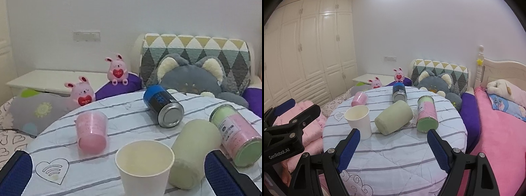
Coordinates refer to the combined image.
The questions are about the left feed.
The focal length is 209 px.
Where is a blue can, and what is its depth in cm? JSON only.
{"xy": [163, 106], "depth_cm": 43.7}
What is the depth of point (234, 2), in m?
1.043
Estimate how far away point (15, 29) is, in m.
1.851
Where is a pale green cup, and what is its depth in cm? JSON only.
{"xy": [192, 153], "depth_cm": 27.7}
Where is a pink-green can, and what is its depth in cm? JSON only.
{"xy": [240, 137], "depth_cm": 30.0}
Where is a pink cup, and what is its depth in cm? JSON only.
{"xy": [91, 135], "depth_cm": 36.5}
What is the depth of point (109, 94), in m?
1.010
